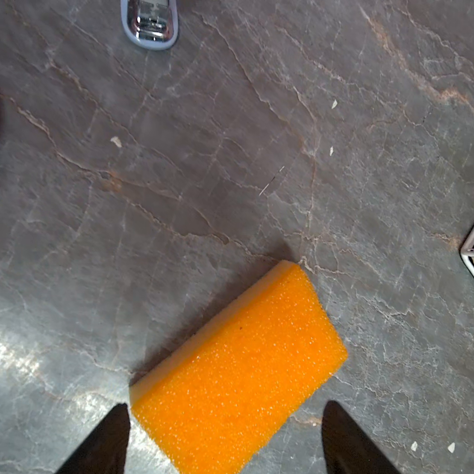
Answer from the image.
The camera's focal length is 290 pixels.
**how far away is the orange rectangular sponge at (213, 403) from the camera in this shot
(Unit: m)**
0.15 meters

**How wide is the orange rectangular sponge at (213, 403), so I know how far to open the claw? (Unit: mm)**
72 millimeters

